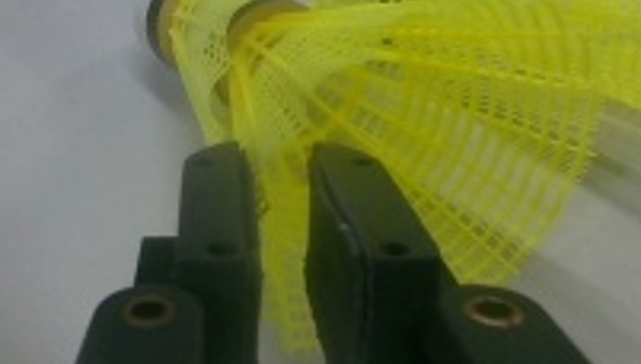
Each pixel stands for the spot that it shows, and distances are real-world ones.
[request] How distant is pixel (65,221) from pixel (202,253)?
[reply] 87 millimetres
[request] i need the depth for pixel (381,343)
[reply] 77 millimetres
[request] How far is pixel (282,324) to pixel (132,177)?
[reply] 62 millimetres
